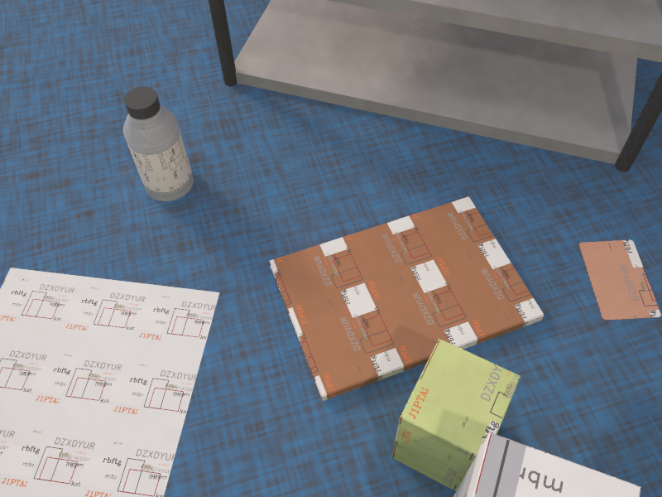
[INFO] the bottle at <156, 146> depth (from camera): 622 mm
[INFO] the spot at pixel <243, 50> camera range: 795 mm
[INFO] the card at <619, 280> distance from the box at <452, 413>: 267 mm
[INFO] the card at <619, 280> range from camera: 626 mm
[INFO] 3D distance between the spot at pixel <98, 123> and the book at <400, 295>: 407 mm
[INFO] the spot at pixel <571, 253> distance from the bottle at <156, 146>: 412 mm
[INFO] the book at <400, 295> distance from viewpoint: 609 mm
